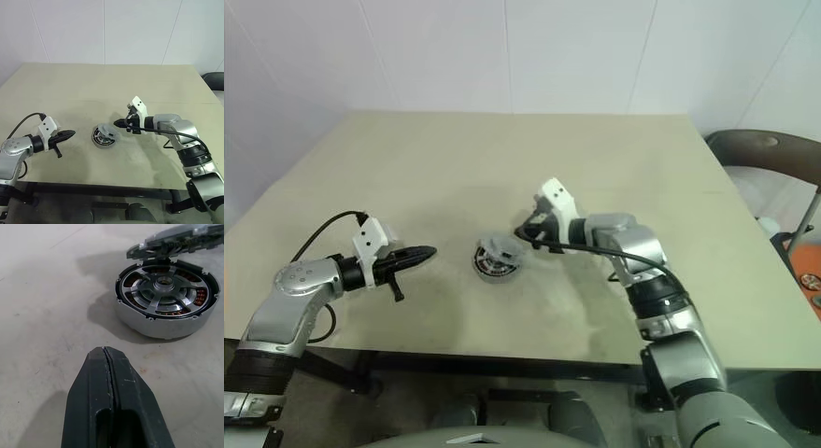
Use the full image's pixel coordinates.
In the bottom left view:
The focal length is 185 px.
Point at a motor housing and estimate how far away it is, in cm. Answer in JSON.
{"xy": [156, 319], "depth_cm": 14.9}
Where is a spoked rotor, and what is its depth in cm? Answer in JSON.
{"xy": [160, 289], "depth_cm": 16.8}
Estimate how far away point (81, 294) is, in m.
0.23
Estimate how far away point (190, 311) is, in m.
0.15
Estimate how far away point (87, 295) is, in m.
0.23
